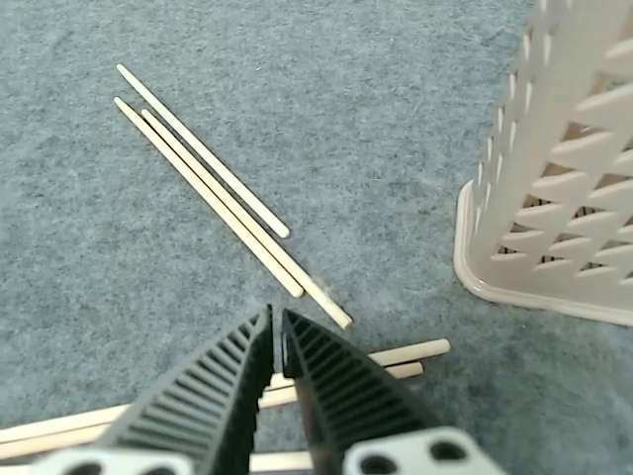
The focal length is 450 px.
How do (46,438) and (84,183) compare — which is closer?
(46,438)

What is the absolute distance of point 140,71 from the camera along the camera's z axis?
293 mm

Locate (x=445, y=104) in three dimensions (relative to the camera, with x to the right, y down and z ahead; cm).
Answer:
(7.5, -7.8, 25.8)

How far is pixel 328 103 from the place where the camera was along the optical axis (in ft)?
0.866

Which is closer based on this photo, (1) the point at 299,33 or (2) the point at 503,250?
(2) the point at 503,250

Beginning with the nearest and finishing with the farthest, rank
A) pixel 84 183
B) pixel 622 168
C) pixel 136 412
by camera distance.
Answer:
pixel 136 412, pixel 622 168, pixel 84 183

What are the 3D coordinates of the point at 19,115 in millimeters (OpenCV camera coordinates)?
(-181, -76, 274)

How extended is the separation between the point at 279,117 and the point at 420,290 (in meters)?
0.132

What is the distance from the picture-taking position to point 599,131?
117 millimetres

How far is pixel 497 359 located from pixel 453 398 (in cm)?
2.4

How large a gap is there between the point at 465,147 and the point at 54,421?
22.5cm

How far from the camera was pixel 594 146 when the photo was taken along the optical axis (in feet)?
0.387

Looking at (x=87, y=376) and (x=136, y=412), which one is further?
(x=87, y=376)

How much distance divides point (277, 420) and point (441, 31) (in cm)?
26.5

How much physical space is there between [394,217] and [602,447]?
0.121 metres

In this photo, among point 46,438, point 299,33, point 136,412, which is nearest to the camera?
point 136,412

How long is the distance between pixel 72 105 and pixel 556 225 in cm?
27.4

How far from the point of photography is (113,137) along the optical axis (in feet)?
0.843

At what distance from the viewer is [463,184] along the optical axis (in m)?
0.225

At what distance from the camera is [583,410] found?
0.165 meters

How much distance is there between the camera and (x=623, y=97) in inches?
4.13

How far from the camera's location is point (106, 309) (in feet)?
0.646

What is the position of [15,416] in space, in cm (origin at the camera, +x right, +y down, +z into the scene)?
(-11.8, 6.9, 17.5)
